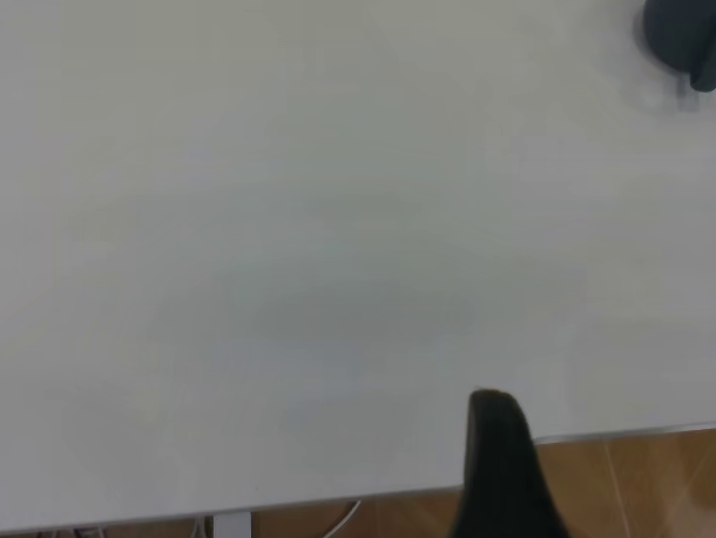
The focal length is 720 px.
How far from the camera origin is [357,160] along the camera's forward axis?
556mm

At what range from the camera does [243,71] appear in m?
0.597

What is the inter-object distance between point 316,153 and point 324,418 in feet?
0.685

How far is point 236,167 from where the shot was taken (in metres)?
0.557

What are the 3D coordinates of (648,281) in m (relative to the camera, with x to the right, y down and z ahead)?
(0.204, 0.009, 0.505)

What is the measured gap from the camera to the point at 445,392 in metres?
0.473

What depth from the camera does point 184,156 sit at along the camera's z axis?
562 mm

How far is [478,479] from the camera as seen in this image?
96 mm

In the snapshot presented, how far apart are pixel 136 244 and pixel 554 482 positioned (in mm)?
1166

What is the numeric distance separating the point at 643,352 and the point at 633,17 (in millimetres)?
299

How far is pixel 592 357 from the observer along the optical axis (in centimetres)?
48.3

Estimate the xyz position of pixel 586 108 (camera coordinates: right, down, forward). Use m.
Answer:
(0.180, -0.127, 0.570)

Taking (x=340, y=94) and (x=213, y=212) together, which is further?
(x=340, y=94)

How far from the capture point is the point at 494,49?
598mm

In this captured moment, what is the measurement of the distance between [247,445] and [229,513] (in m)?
0.043

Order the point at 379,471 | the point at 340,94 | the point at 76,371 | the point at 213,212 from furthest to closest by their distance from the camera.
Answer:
1. the point at 340,94
2. the point at 213,212
3. the point at 76,371
4. the point at 379,471

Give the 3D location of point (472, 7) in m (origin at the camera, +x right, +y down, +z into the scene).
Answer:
(0.098, -0.223, 0.619)

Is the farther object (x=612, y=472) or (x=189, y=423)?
(x=612, y=472)

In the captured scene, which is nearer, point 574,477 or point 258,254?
point 258,254

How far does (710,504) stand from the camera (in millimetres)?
1426

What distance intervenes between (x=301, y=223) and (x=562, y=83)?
24.2 centimetres

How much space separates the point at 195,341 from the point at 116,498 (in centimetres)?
11.0

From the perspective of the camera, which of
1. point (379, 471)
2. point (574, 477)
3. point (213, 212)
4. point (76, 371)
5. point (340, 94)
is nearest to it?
point (379, 471)
